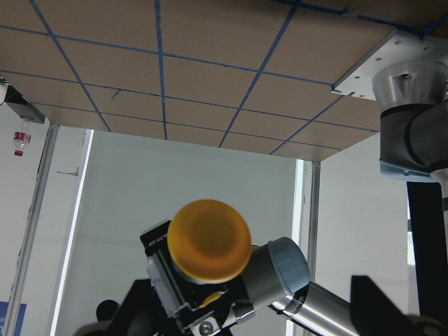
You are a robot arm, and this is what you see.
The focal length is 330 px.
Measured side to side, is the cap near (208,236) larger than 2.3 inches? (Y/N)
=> N.
